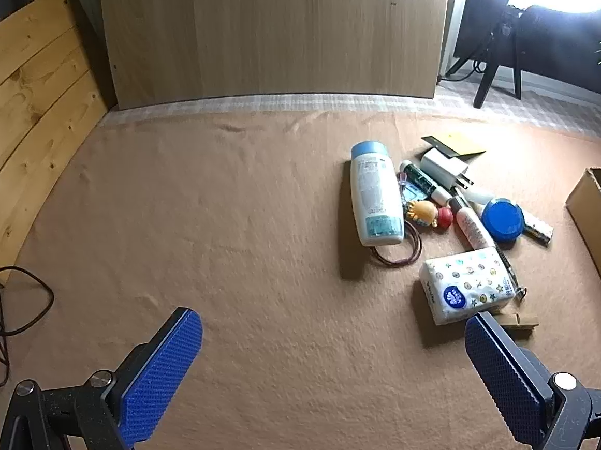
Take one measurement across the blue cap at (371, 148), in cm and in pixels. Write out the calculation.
Physical span: about 4.0 cm
Opposite edges: (351, 150), (386, 148)
Apparent span = sqrt((386 - 351)^2 + (150 - 148)^2) = 35 px
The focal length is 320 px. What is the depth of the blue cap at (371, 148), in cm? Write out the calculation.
Distance = focal length * physical span / apparent span = 320 * 4.0 / 35 = 36.6 cm
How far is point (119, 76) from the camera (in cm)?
42.1
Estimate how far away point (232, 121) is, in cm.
42.3
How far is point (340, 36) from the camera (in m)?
0.424
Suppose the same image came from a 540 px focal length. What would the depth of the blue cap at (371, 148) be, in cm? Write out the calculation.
Distance = focal length * physical span / apparent span = 540 * 4.0 / 35 = 61.7 cm
